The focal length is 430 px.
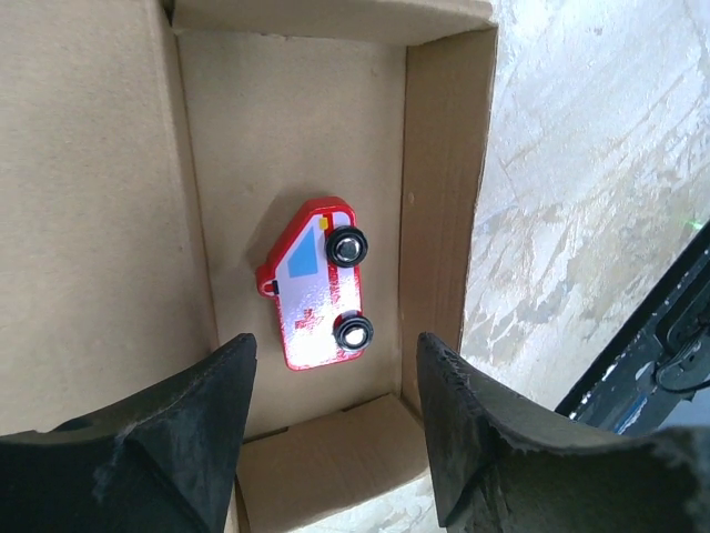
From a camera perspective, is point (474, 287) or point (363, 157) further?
point (474, 287)

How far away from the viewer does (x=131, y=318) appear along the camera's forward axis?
115 mm

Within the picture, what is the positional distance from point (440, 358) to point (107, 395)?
0.093 metres

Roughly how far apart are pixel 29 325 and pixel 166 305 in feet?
0.103

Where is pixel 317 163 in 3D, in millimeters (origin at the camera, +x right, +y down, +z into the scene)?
(-17, -43, 175)

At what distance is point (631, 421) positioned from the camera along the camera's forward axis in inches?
13.77

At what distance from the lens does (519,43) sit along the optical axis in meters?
0.195

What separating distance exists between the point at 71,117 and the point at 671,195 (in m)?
0.330

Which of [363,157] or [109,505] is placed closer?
[109,505]

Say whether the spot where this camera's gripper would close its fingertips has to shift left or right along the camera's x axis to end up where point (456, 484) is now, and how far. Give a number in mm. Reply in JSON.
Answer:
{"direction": "right", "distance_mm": 28}

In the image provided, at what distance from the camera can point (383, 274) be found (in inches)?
8.18

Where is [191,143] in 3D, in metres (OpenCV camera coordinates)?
(-0.060, -0.045, 0.153)

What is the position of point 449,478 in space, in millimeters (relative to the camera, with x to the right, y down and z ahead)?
(20, 47, 98)

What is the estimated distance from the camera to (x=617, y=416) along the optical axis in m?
0.342

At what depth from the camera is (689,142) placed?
0.271m

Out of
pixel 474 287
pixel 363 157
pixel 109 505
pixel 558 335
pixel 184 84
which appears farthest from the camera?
pixel 558 335

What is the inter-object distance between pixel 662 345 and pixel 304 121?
0.332 metres

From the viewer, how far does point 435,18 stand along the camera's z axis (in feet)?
0.427

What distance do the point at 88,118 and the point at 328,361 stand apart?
125 mm

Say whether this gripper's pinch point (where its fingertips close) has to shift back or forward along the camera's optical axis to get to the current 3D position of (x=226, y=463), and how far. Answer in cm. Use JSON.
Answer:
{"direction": "back", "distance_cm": 3.7}

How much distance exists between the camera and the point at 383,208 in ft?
0.640

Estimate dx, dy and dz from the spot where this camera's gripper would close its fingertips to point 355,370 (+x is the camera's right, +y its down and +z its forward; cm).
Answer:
(0.6, 2.6, 7.3)

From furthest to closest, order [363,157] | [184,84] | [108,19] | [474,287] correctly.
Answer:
1. [474,287]
2. [363,157]
3. [184,84]
4. [108,19]

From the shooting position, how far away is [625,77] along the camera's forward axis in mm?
230

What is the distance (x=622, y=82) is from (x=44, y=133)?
261mm

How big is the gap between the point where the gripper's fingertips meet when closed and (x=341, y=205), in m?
0.051

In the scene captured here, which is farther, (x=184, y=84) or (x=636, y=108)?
(x=636, y=108)
